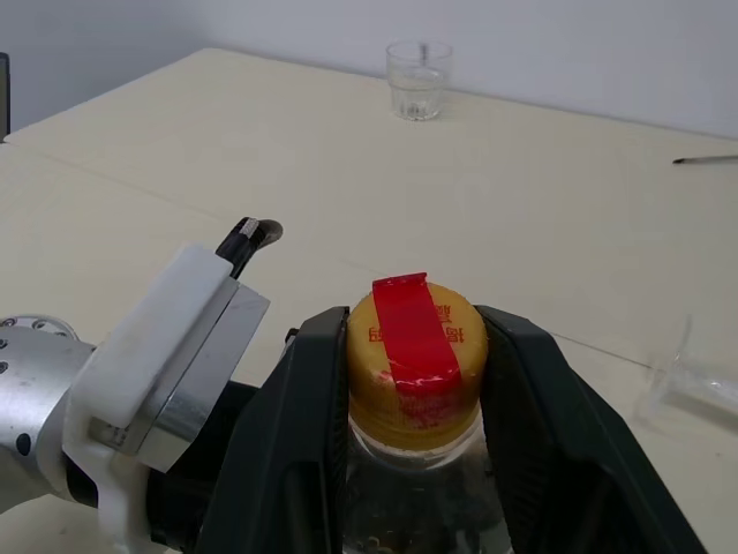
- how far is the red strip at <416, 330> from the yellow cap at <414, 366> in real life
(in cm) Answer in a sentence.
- Between the yellow cap at <414, 366> and the red strip at <416, 330>, the distance is 0.8 centimeters.
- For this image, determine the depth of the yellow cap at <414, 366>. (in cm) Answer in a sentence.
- The yellow cap at <414, 366> is at a depth of 7.7 centimeters.
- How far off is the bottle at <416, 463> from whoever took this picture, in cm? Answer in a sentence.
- Looking through the camera, the bottle at <416, 463> is about 9.1 centimeters away.
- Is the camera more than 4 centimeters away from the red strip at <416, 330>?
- Yes.
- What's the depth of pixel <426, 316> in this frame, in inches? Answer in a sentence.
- Pixel <426, 316> sits 3.4 inches from the camera.
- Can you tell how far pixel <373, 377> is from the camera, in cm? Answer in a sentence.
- The distance from the camera to pixel <373, 377> is 7.7 centimeters.
